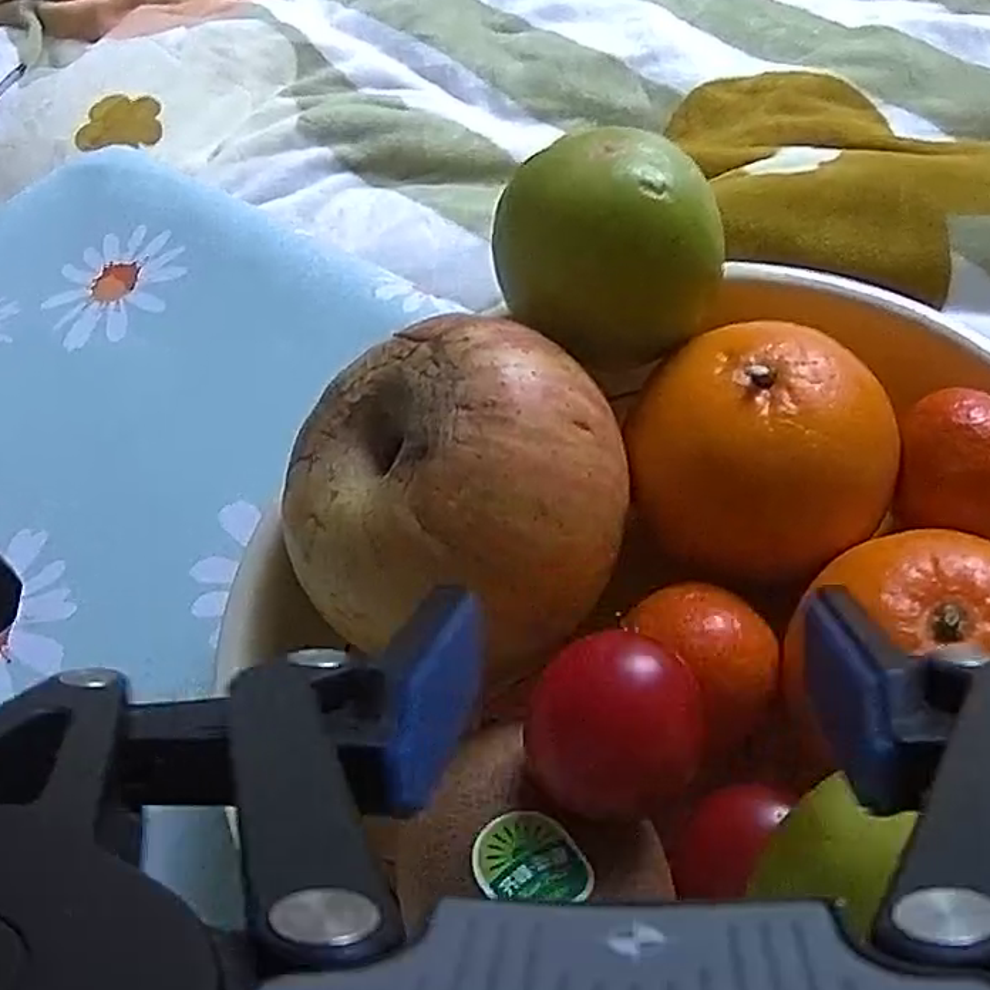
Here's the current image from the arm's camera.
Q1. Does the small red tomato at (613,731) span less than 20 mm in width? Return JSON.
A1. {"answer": false}

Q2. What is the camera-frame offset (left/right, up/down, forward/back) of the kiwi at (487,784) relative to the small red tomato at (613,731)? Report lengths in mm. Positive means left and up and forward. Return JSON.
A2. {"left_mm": 23, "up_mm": -14, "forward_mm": 7}

